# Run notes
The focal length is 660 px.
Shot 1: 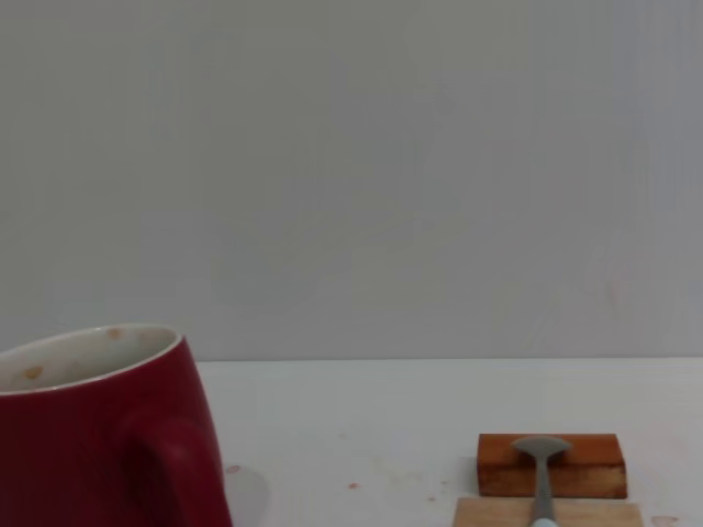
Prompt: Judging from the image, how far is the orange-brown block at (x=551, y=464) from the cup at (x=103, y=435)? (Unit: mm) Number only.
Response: 180

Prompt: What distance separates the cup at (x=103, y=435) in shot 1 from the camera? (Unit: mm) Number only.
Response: 226

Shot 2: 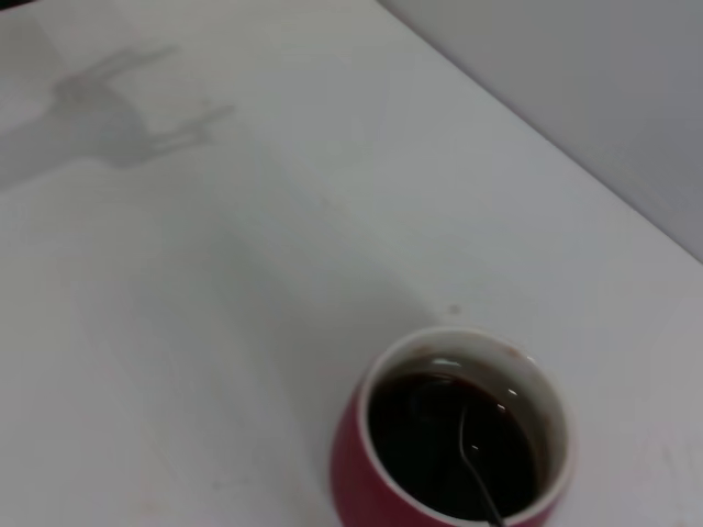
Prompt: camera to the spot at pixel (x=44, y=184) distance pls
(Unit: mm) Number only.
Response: 388

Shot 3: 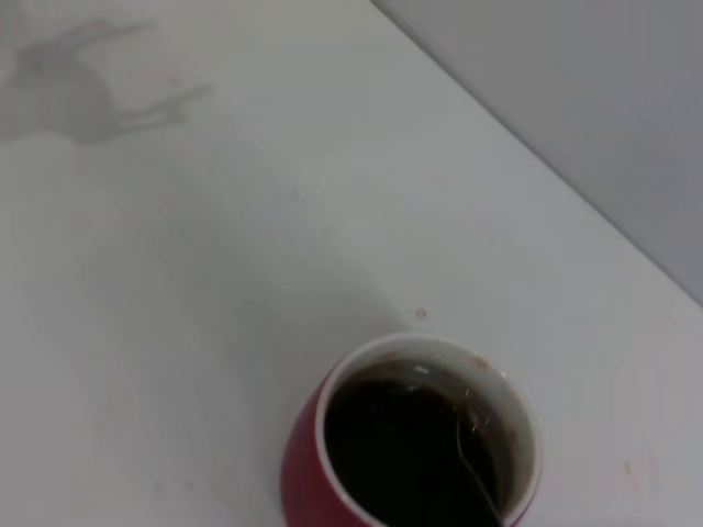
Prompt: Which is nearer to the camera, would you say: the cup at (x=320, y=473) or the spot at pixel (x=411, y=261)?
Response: cup at (x=320, y=473)

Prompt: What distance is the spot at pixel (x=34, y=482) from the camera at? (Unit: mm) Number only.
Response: 276

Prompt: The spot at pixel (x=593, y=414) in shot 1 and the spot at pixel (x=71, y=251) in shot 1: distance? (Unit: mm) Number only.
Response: 389

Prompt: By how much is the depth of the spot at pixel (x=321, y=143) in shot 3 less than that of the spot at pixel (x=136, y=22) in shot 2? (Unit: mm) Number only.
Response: 65

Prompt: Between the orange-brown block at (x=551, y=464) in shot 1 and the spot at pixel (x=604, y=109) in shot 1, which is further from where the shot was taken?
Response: spot at pixel (x=604, y=109) in shot 1

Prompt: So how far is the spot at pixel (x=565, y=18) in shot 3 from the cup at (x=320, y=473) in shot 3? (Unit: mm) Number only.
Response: 279

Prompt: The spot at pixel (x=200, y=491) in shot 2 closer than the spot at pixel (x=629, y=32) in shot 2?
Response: yes

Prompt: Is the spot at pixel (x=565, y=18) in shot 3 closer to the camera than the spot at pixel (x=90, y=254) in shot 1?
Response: yes

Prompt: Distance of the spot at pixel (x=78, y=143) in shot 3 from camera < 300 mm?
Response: no

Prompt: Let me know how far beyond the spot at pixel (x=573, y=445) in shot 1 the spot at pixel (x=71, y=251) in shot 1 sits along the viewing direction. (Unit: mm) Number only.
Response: 219

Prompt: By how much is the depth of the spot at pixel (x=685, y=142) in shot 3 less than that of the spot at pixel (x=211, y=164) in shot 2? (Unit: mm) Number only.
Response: 65

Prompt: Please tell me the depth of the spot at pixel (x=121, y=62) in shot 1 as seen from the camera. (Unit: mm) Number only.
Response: 457

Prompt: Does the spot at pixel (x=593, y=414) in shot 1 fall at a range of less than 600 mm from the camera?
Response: yes

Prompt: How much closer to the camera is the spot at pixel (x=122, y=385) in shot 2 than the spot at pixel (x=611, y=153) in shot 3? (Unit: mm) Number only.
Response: 62

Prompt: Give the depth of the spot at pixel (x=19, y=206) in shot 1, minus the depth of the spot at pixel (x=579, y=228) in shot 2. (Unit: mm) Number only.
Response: 101

